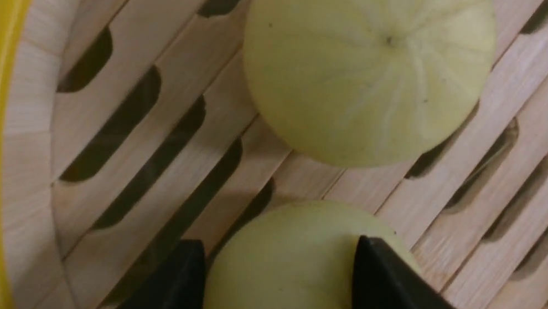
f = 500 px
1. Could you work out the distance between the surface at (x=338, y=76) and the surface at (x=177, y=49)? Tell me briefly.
approx 44 millimetres
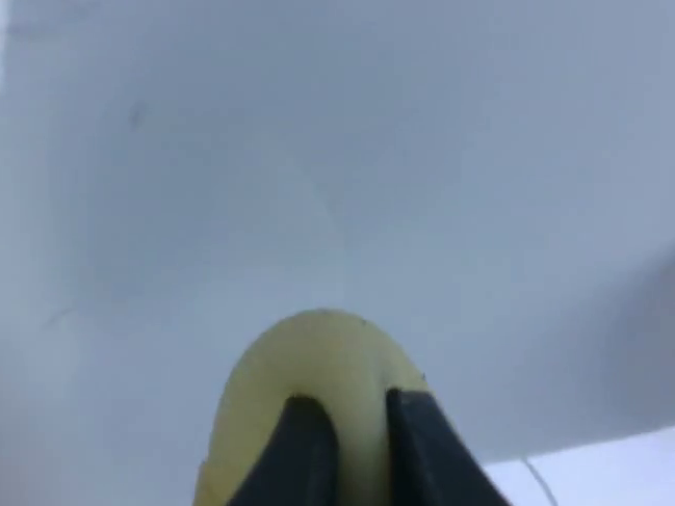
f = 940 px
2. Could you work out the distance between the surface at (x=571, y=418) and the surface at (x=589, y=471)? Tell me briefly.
approx 14 millimetres
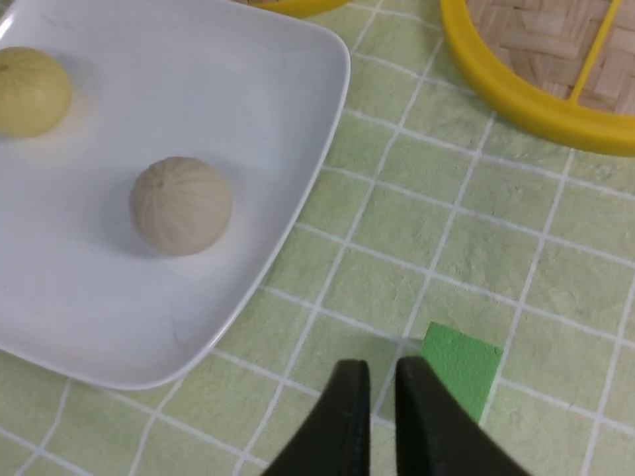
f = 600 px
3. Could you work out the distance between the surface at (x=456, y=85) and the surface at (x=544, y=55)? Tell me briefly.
approx 53 millimetres
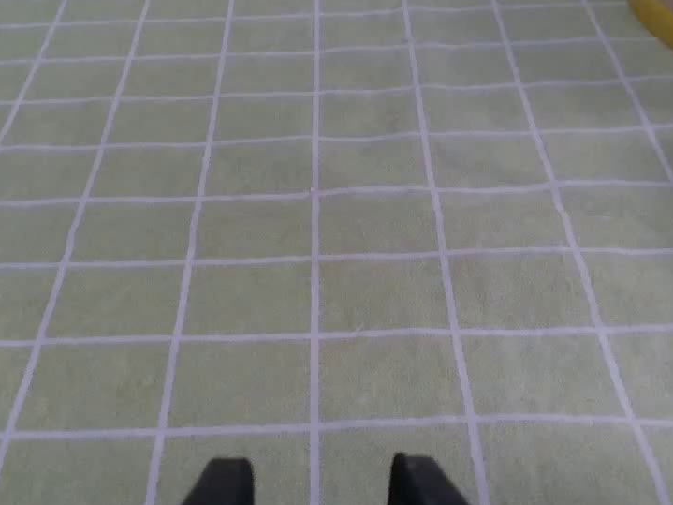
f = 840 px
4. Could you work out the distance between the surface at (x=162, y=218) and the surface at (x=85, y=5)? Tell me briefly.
approx 210 millimetres
